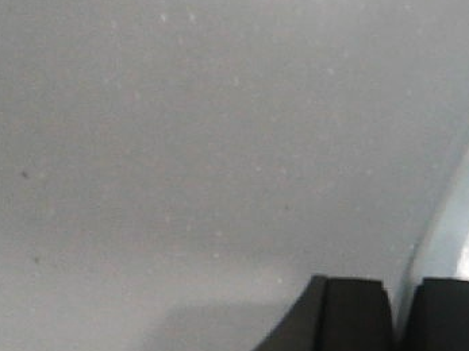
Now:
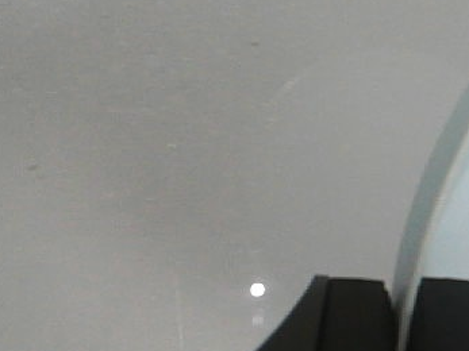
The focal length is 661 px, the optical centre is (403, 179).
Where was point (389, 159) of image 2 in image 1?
out of view
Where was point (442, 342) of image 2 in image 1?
on the gripper
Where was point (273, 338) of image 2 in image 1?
on the gripper
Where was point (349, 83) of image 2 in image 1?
out of view
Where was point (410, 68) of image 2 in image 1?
out of view
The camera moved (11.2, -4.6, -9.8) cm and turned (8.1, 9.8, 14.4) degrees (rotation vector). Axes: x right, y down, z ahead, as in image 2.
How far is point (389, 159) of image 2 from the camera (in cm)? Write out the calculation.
In image 1: out of view, so can't triangulate
Estimated depth ~ 27.2 cm
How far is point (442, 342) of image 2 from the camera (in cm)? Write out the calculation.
In image 1: it moves with the camera, so can't triangulate
Estimated depth ~ 9.6 cm
